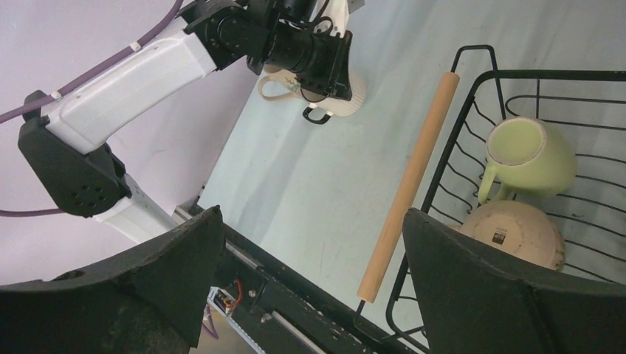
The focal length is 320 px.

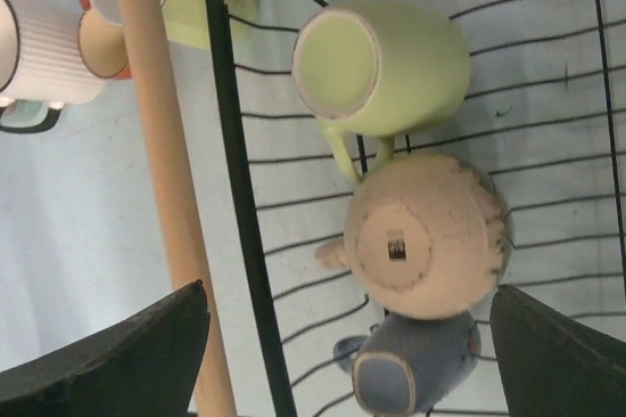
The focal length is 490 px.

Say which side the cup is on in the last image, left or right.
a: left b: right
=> b
